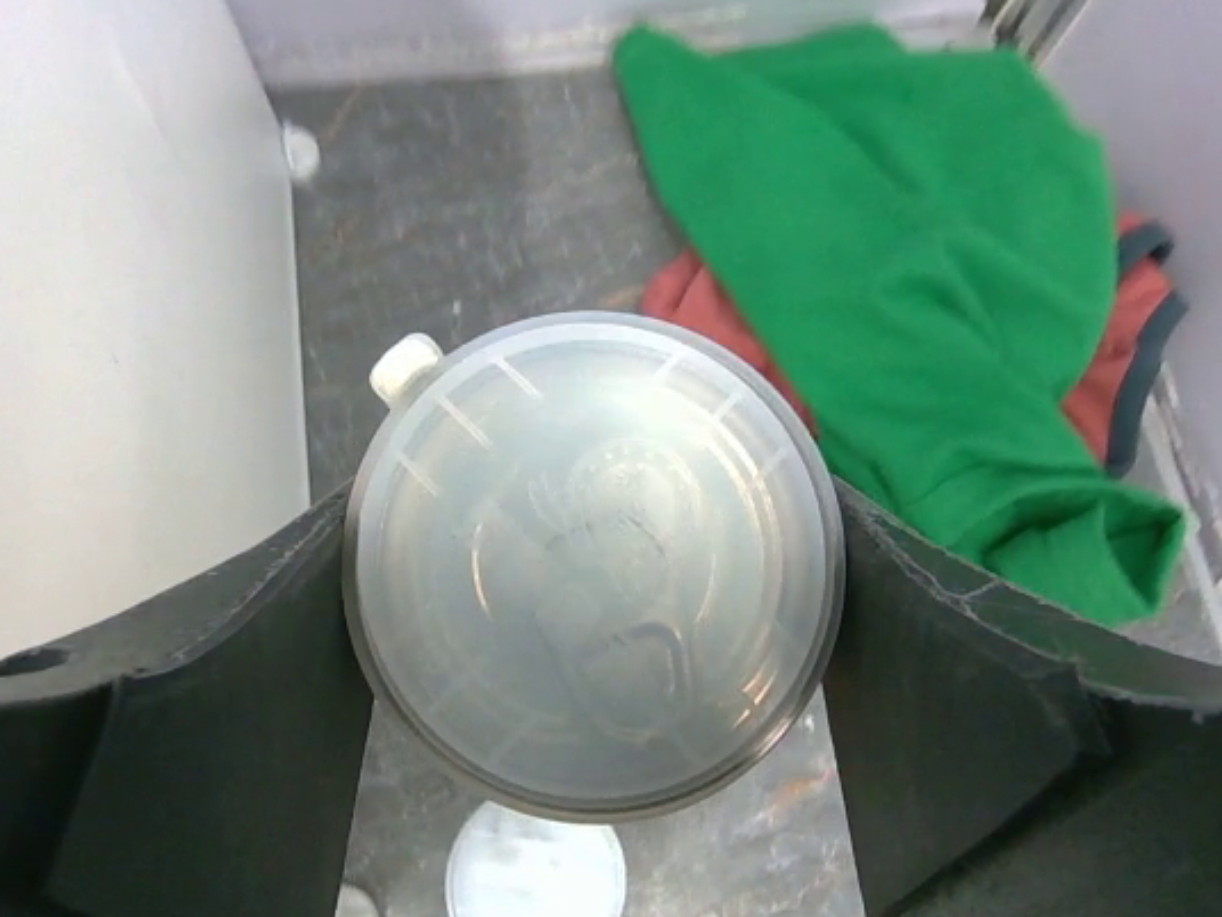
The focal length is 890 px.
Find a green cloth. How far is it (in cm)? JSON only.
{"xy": [899, 211], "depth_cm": 46.0}
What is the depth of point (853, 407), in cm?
42.7
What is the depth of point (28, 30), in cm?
21.0
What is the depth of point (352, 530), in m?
0.120
